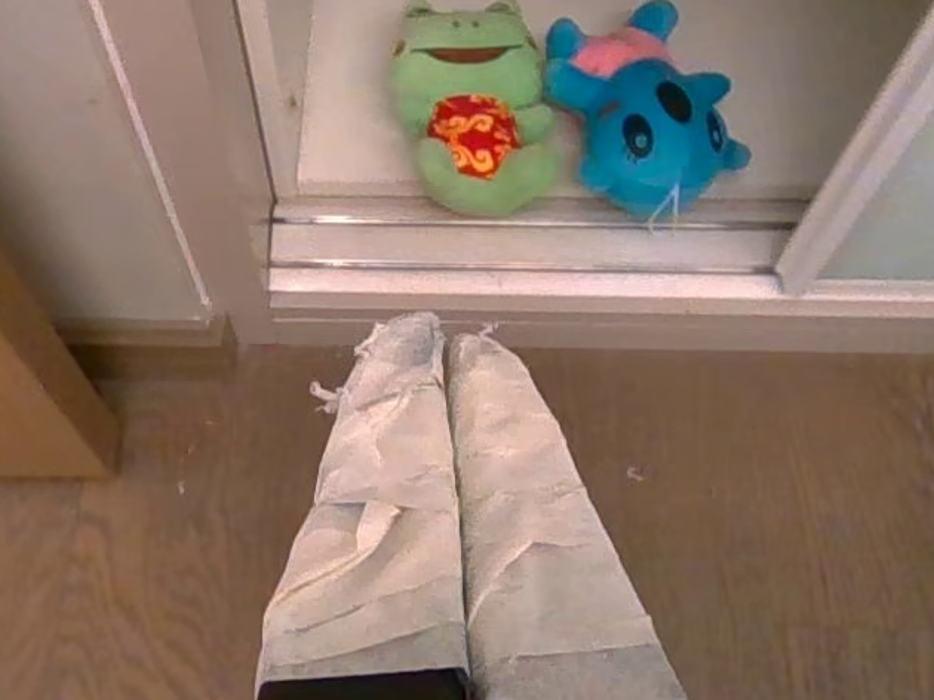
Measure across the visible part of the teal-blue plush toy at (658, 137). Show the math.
Actual size ≈ 15.1 cm
Edge pixels: (615, 31), (686, 207)
Apparent size = sqrt((686 - 615)^2 + (207 - 31)^2) = 190 px
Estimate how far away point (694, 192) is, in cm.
72.7
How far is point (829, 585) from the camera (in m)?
0.713
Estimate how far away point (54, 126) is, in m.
0.555
